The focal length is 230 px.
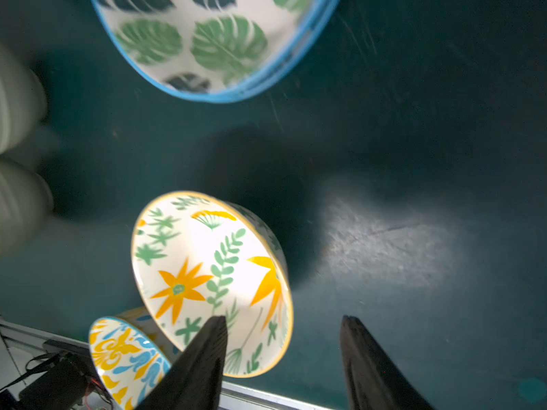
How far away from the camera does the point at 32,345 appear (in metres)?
0.427

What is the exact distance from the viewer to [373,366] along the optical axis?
68mm

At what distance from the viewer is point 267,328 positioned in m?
0.163

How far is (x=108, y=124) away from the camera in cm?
22.5

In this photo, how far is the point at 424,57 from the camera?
0.126 m

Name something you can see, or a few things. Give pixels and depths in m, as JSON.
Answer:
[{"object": "yellow-flower bowl", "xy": [208, 277], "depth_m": 0.190}]

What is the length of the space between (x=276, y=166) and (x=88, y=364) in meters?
0.403

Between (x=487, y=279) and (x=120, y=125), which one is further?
(x=120, y=125)

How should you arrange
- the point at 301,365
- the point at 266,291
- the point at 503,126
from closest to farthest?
the point at 503,126 → the point at 266,291 → the point at 301,365

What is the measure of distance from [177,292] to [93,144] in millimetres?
177

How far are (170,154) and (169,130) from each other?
0.063ft

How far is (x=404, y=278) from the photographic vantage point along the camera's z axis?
0.158 metres

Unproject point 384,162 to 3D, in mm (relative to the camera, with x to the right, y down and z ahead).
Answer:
(70, -25, 145)

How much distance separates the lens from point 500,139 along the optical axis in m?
0.123

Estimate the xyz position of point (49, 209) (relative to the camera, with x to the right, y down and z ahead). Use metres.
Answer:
(-0.276, 0.005, 0.282)

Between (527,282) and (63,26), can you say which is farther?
(63,26)

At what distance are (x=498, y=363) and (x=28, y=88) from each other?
424 mm

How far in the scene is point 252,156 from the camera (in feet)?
0.581
